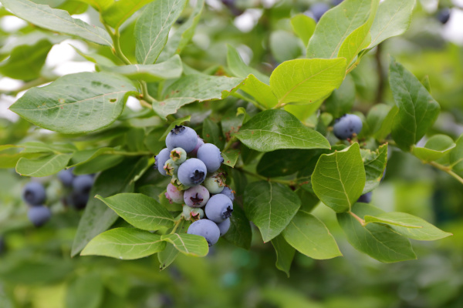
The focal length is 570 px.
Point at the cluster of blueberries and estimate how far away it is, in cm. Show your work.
Position in the image: (190, 181)
Edges: (174, 127), (217, 239)
Size in pixels = sqrt((217 - 174)**2 + (239 - 127)**2) = 120 px
True size ~ 5.4 cm
Distance = focal length * true size / size in pixels = 570 * 5.4 / 120 = 25.6 cm
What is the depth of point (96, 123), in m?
0.255
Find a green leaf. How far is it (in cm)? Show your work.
Position in the image: (76, 102)
Edges: (10, 109), (135, 91)
Size in pixels = sqrt((135 - 10)**2 + (109 - 91)**2) = 126 px
True size ~ 5.8 cm
Distance = focal length * true size / size in pixels = 570 * 5.8 / 126 = 26.2 cm
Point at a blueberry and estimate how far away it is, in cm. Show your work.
Position in the image: (205, 230)
Edges: (190, 225), (219, 236)
Size in pixels = sqrt((219 - 190)**2 + (236 - 225)**2) = 31 px
True size ~ 1.4 cm
Distance = focal length * true size / size in pixels = 570 * 1.4 / 31 = 25.7 cm
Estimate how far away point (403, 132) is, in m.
0.305
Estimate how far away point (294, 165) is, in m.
0.293
